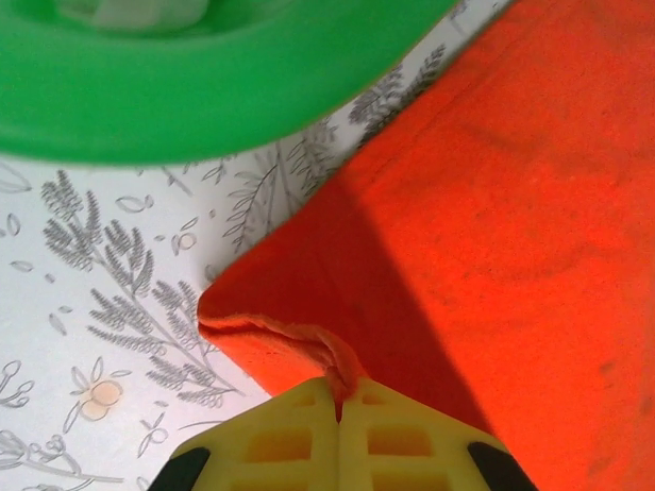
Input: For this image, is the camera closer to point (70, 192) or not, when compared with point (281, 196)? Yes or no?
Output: Yes
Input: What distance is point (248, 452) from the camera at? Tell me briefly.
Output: About 66 mm from the camera.
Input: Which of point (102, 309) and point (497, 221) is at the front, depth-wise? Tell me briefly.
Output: Point (102, 309) is in front.
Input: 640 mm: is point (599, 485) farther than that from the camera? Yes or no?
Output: No
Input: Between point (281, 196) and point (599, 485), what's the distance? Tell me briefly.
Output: Around 321 mm.
